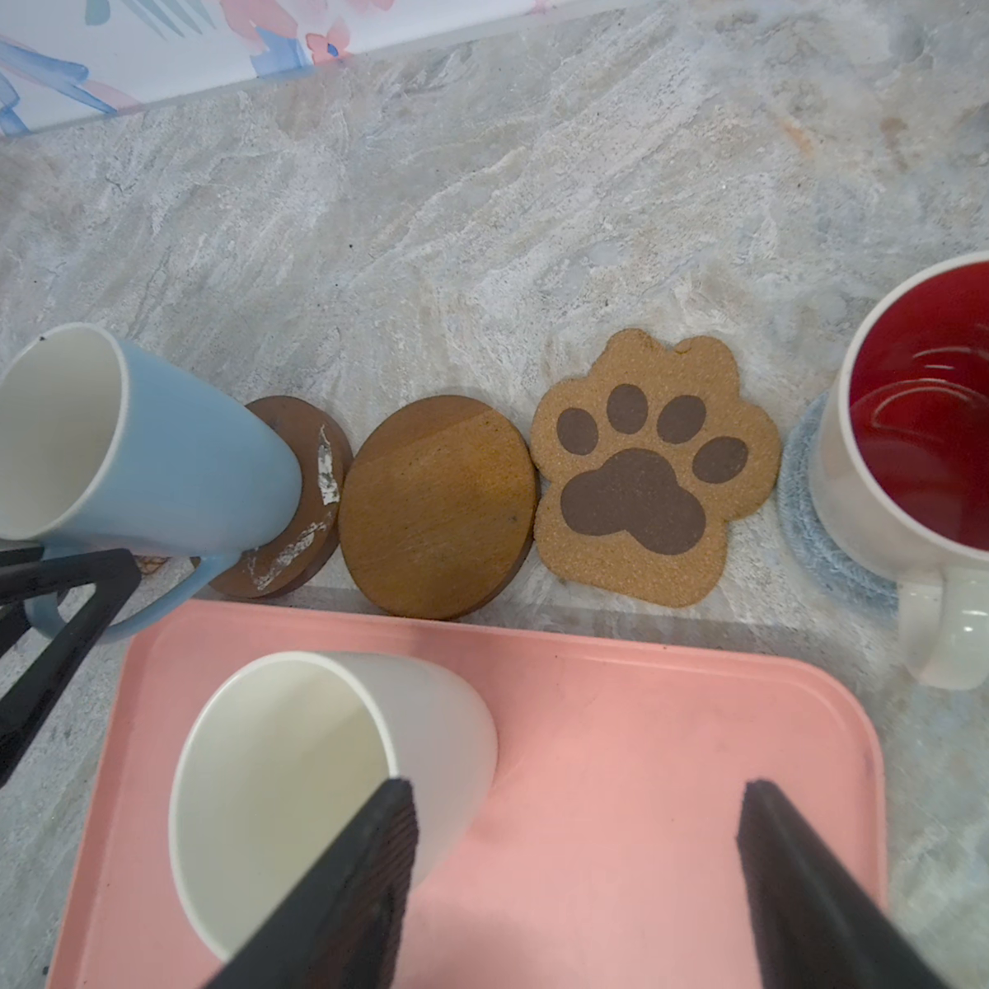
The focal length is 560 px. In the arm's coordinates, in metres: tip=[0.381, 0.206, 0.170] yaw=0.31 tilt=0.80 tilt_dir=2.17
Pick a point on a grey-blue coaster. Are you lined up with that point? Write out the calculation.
Grey-blue coaster: pixel (802, 505)
Where the gripper would land if it went straight down: (670, 725)
Offset right in the picture ≈ 0.060 m
Offset up in the picture ≈ 0.084 m
Picture right, in the arm's axes = (cos(yaw), sin(yaw)) = (cos(0.31), sin(0.31)) = (0.952, 0.305)
Picture up, in the arm's axes = (-sin(yaw), cos(yaw)) = (-0.305, 0.952)
Move = offset right · picture right + offset up · picture up = 0.060 · (0.952, 0.305) + 0.084 · (-0.305, 0.952) = (0.032, 0.098) m
Goal = tip + move = (0.381, 0.206) + (0.032, 0.098) = (0.413, 0.304) m
Length of the move = √(0.032² + 0.098²) = 0.103 m
Lined up (within 0.02 m)? 0.103 ≥ 0.02, so no
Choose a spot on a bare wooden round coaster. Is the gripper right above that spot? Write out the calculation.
Bare wooden round coaster: pixel (439, 505)
Where the gripper would land if it went straight down: (670, 725)
Offset right in the picture ≈ -0.108 m
Offset up in the picture ≈ 0.096 m
Picture right, in the arm's axes = (cos(yaw), sin(yaw)) = (cos(0.31), sin(0.31)) = (0.952, 0.305)
Picture up, in the arm's axes = (-sin(yaw), cos(yaw)) = (-0.305, 0.952)
Move = offset right · picture right + offset up · picture up = -0.108 · (0.952, 0.305) + 0.096 · (-0.305, 0.952) = (-0.132, 0.058) m
Goal = tip + move = (0.381, 0.206) + (-0.132, 0.058) = (0.249, 0.264) m
Length of the move = √((-0.132)² + 0.058²) = 0.144 m
Lined up (within 0.02 m)? 0.144 ≥ 0.02, so no
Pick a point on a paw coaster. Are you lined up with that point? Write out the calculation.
Paw coaster: pixel (649, 471)
Where the gripper would land if it went straight down: (670, 725)
Offset right in the picture ≈ -0.003 m
Offset up in the picture ≈ 0.104 m
Picture right, in the arm's axes = (cos(yaw), sin(yaw)) = (cos(0.31), sin(0.31)) = (0.952, 0.305)
Picture up, in the arm's axes = (-sin(yaw), cos(yaw)) = (-0.305, 0.952)
Move = offset right · picture right + offset up · picture up = -0.003 · (0.952, 0.305) + 0.104 · (-0.305, 0.952) = (-0.035, 0.098) m
Goal = tip + move = (0.381, 0.206) + (-0.035, 0.098) = (0.346, 0.304) m
Length of the move = √((-0.035)² + 0.098²) = 0.104 m
Lined up (within 0.02 m)? 0.104 ≥ 0.02, so no
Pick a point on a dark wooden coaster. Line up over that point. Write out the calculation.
Dark wooden coaster: pixel (306, 513)
Where the gripper would land if it went straight down: (670, 725)
Offset right in the picture ≈ -0.187 m
Offset up in the picture ≈ 0.098 m
Picture right, in the arm's axes = (cos(yaw), sin(yaw)) = (cos(0.31), sin(0.31)) = (0.952, 0.305)
Picture up, in the arm's axes = (-sin(yaw), cos(yaw)) = (-0.305, 0.952)
Move = offset right · picture right + offset up · picture up = -0.187 · (0.952, 0.305) + 0.098 · (-0.305, 0.952) = (-0.208, 0.036) m
Goal = tip + move = (0.381, 0.206) + (-0.208, 0.036) = (0.173, 0.242) m
Length of the move = √((-0.208)² + 0.036²) = 0.211 m
Already lined up (within 0.02 m)? 0.211 ≥ 0.02, so no
